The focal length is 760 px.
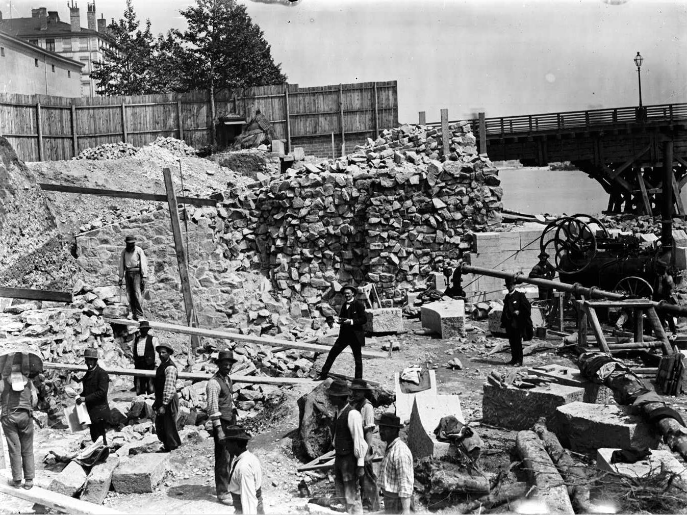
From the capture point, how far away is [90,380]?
906cm

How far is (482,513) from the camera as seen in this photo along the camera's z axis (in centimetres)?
679

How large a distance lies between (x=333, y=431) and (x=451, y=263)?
8763mm

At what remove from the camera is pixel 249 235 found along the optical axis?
702 inches

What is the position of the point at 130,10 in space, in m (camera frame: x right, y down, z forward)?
(-8.28, -9.60, 29.70)

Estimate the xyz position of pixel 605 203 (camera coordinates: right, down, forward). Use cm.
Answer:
(1459, -302, 4247)

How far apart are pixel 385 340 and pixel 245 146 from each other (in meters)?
11.7

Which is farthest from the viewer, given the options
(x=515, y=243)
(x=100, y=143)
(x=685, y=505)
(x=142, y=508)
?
(x=100, y=143)

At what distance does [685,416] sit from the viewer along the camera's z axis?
8734 mm

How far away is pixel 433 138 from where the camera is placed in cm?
1830

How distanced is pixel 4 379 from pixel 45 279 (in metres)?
6.21

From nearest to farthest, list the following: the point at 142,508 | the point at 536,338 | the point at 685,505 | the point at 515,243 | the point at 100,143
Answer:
the point at 685,505 < the point at 142,508 < the point at 536,338 < the point at 515,243 < the point at 100,143

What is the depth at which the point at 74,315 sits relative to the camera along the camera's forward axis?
12422 millimetres

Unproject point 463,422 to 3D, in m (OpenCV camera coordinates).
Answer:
(1.33, 1.83, 8.45)

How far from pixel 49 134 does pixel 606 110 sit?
1989 centimetres

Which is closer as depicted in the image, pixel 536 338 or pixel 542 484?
pixel 542 484

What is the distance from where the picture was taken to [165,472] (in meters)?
8.42

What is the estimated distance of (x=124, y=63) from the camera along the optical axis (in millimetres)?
30500

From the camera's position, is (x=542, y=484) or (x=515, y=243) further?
(x=515, y=243)

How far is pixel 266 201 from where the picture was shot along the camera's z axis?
58.1ft

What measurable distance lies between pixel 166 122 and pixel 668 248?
57.7 ft

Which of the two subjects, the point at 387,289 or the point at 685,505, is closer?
the point at 685,505

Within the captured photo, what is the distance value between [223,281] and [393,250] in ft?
12.5
